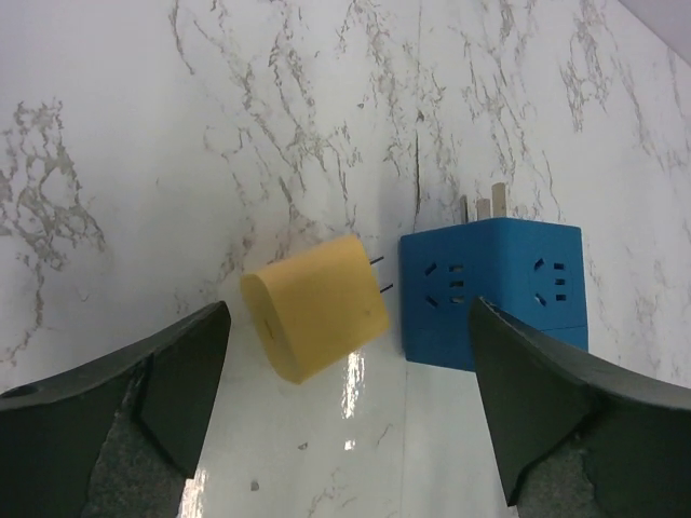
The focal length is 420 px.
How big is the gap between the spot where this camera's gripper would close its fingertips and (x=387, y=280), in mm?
53

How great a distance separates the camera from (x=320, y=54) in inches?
7.40

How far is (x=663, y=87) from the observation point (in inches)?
15.50

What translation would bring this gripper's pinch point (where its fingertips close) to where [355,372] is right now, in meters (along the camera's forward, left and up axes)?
(0.036, -0.003, -0.030)

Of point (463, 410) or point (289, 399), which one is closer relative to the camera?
point (289, 399)

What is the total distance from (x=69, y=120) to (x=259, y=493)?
14.6 cm

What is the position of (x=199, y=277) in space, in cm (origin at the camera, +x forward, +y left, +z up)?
(15.2, 5.5, -0.6)

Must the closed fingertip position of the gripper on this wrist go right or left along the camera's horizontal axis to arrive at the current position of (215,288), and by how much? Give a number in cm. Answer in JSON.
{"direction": "left", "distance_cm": 4.8}

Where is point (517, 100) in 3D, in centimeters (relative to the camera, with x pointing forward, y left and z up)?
(26.6, -10.5, 10.1)

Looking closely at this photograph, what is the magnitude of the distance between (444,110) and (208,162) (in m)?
0.133

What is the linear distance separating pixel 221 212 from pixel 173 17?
7.3 cm

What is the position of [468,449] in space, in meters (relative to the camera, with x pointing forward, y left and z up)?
(0.218, -0.060, -0.098)

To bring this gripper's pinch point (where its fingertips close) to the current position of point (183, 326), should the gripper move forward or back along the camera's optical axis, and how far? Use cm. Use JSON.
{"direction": "back", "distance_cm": 3.2}

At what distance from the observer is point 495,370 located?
12.4 centimetres

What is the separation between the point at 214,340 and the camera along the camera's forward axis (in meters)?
0.135

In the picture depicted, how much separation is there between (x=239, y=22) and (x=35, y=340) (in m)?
0.136

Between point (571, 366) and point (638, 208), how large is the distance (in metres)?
0.327

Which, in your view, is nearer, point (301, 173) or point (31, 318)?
point (31, 318)

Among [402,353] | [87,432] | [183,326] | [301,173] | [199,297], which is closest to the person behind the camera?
[87,432]

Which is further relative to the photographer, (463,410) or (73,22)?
(463,410)

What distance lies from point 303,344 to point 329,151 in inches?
3.48

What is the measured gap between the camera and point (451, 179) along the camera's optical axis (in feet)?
0.746

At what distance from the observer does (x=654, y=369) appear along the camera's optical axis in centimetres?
34.0

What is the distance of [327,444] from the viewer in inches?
6.88

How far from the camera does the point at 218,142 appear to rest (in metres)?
0.160

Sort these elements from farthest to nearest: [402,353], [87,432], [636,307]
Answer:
1. [636,307]
2. [402,353]
3. [87,432]

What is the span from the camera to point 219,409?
152 millimetres
